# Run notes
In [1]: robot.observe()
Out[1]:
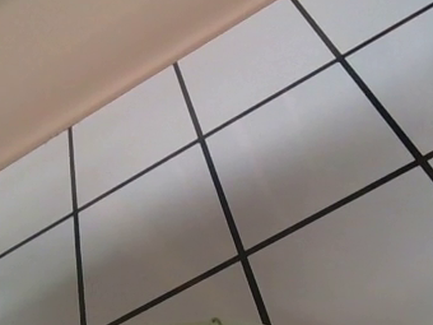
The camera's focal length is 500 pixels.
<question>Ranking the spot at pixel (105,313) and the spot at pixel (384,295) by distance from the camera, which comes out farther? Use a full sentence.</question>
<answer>Measured from the camera, the farther of the spot at pixel (105,313) and the spot at pixel (384,295) is the spot at pixel (105,313).</answer>
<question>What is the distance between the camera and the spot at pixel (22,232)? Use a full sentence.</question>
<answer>In camera coordinates, the spot at pixel (22,232) has a depth of 35.8 cm.</answer>
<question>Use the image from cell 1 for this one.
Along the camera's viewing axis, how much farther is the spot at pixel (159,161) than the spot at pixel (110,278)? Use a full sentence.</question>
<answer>The depth of the spot at pixel (159,161) exceeds that of the spot at pixel (110,278) by 4.6 cm.</answer>
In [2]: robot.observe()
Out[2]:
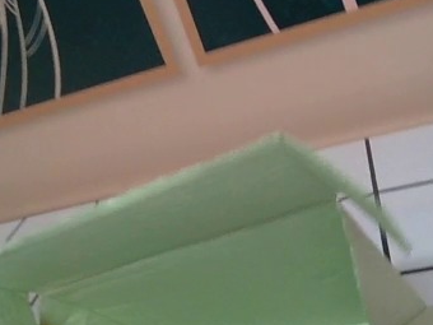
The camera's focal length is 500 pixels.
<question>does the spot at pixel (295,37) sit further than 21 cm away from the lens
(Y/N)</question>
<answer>Y</answer>
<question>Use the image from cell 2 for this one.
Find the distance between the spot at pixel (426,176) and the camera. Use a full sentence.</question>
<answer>The spot at pixel (426,176) lies at roughly 39.4 cm from the camera.</answer>
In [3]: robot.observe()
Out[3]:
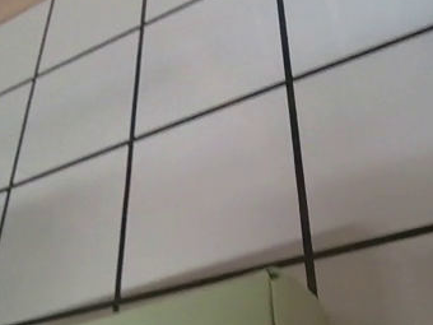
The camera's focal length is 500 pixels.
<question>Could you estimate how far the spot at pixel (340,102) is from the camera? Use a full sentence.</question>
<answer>The spot at pixel (340,102) appears at a camera distance of 24.0 cm.</answer>
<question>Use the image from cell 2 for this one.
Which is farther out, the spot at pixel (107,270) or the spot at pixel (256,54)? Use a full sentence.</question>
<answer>When the spot at pixel (107,270) and the spot at pixel (256,54) are compared by camera distance, the farther is the spot at pixel (256,54).</answer>
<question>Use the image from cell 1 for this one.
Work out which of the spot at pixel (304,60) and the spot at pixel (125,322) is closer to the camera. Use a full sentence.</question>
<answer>Between the spot at pixel (304,60) and the spot at pixel (125,322), the one closer to the camera is the spot at pixel (125,322).</answer>
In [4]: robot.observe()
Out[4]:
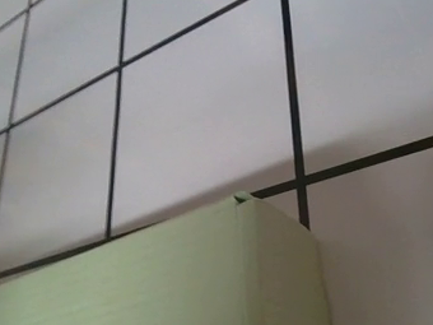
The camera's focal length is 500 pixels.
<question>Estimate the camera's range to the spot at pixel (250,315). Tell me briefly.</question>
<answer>The spot at pixel (250,315) sits 12.5 cm from the camera.</answer>
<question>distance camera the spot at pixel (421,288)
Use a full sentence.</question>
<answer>By my estimate, the spot at pixel (421,288) is 14.1 cm from the camera.</answer>
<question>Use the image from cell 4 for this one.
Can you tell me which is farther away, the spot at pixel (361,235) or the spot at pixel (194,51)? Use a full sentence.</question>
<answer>Of the spot at pixel (361,235) and the spot at pixel (194,51), the more remote from the camera is the spot at pixel (194,51).</answer>
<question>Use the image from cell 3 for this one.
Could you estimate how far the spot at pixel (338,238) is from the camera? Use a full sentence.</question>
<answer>From where the picture was taken, the spot at pixel (338,238) is about 20.2 cm away.</answer>
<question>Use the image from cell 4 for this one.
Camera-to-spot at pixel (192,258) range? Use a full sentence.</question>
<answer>The estimated depth of the spot at pixel (192,258) from the camera is 14.3 cm.</answer>
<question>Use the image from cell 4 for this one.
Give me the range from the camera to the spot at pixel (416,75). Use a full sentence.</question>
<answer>Relative to the camera, the spot at pixel (416,75) sits at a depth of 17.1 cm.</answer>
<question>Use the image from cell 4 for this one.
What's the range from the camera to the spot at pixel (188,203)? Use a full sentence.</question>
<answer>The spot at pixel (188,203) is at a depth of 21.1 cm.</answer>
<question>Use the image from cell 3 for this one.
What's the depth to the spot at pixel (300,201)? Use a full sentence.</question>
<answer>Relative to the camera, the spot at pixel (300,201) sits at a depth of 22.1 cm.</answer>
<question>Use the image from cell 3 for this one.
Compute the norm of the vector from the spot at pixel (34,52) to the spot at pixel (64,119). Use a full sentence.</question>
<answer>A string stretched from the spot at pixel (34,52) to the spot at pixel (64,119) would measure 10.2 cm.</answer>
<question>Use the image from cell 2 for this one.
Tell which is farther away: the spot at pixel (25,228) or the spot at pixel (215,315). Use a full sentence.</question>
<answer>Seen from the camera, of the spot at pixel (25,228) and the spot at pixel (215,315) the further one is the spot at pixel (25,228).</answer>
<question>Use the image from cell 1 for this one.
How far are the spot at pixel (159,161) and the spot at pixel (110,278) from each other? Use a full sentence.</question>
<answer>The straight-line distance between the spot at pixel (159,161) and the spot at pixel (110,278) is 8.5 cm.</answer>
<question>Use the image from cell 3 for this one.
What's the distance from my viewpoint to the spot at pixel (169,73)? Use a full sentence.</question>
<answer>The z-distance from the camera to the spot at pixel (169,73) is 31.8 cm.</answer>
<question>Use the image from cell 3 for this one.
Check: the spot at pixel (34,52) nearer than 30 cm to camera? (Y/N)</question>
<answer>N</answer>
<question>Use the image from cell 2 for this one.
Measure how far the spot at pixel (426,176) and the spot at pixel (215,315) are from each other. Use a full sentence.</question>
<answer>The real-world distance between the spot at pixel (426,176) and the spot at pixel (215,315) is approximately 24.1 cm.</answer>
